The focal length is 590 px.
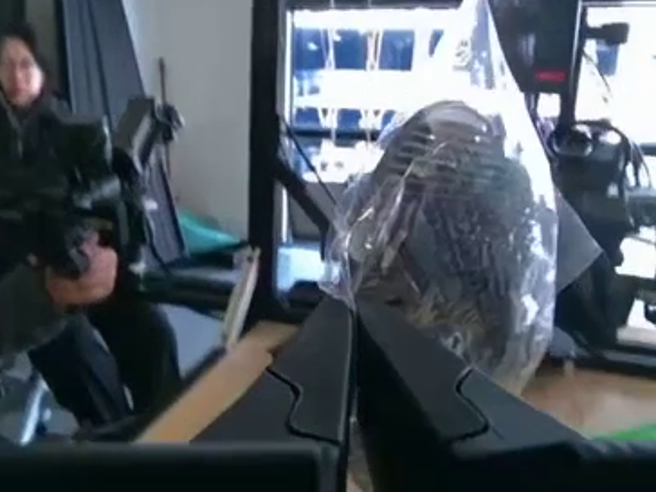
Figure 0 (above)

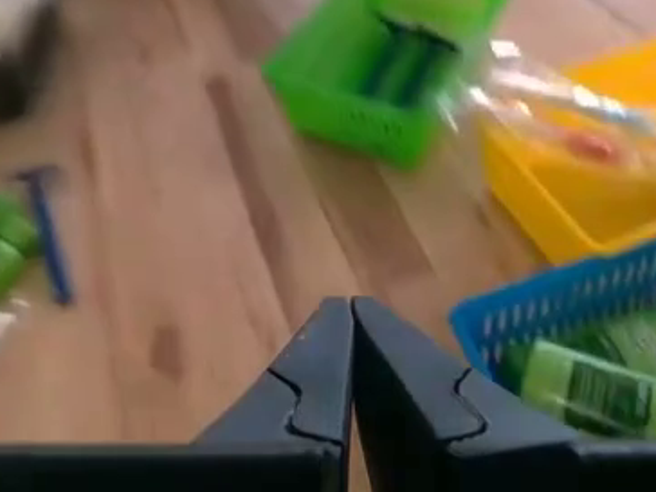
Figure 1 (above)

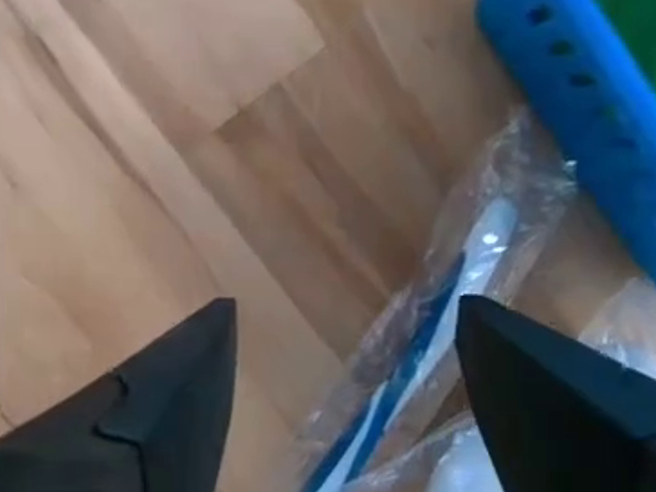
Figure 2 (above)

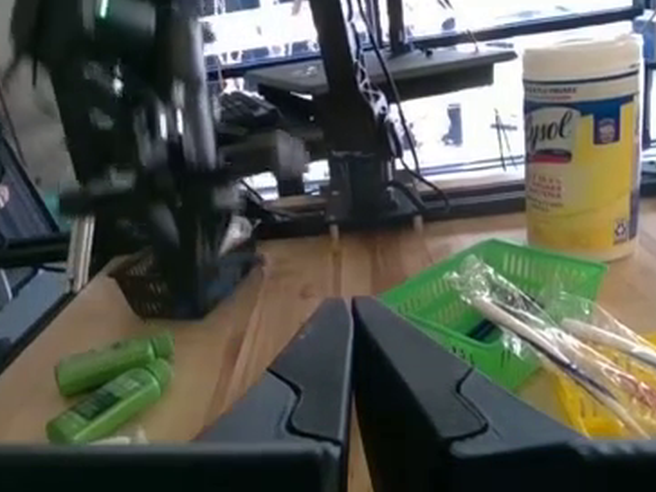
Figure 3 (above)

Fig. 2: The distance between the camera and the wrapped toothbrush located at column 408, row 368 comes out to 144 millimeters.
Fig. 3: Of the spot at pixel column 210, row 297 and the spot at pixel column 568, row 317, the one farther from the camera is the spot at pixel column 210, row 297.
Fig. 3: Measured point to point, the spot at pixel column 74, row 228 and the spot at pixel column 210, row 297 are 265 millimeters apart.
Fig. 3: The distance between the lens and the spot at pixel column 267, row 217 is 775 millimeters.
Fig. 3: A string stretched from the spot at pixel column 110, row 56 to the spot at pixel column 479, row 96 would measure 991 millimeters.
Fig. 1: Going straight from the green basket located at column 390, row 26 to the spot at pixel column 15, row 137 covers 295 millimeters.
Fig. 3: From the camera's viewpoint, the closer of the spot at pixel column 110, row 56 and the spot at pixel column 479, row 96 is the spot at pixel column 110, row 56.
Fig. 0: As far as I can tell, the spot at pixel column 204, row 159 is 3612 millimeters from the camera.
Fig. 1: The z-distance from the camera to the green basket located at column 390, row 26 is 439 millimeters.
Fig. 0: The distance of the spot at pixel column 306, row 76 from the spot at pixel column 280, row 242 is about 3014 millimeters.
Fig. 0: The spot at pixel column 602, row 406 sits 669 millimeters from the camera.
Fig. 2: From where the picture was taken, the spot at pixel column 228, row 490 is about 144 millimeters away.
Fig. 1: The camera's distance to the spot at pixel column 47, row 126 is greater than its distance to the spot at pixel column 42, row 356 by 116 millimeters.
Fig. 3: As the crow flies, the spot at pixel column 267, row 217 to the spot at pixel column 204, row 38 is 373 millimeters.
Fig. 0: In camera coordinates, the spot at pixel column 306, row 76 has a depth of 3659 millimeters.
